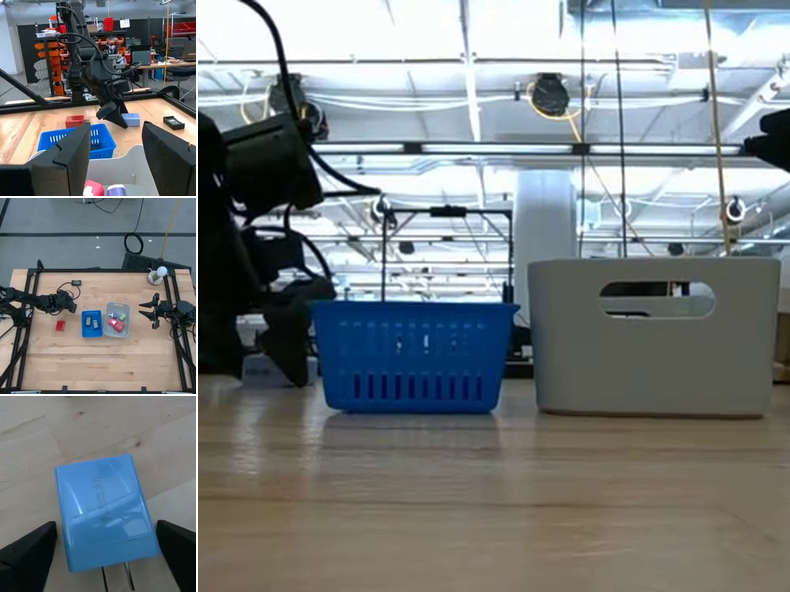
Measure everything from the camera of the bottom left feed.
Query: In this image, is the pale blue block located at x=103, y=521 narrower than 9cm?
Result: Yes.
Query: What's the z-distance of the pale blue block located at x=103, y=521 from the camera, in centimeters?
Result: Approximately 8.4cm.
